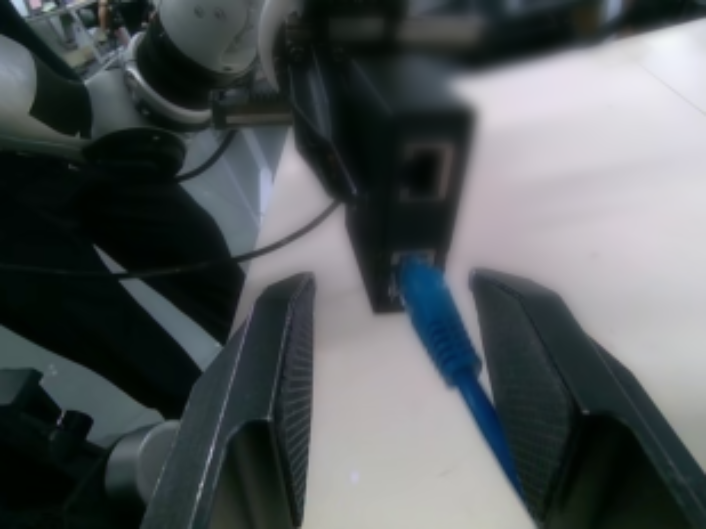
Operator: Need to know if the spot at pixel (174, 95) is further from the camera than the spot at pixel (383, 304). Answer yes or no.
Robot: yes
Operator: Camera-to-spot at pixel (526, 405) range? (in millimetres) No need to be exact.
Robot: 72 mm
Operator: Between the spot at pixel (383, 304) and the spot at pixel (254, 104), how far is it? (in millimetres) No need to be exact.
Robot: 85 mm
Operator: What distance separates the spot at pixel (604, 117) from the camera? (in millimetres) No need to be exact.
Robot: 421 mm
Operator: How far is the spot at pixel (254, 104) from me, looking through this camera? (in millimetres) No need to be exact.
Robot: 162 mm
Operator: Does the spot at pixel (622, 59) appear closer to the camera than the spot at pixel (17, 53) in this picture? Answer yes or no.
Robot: no
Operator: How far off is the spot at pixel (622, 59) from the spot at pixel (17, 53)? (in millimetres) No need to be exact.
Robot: 553 mm
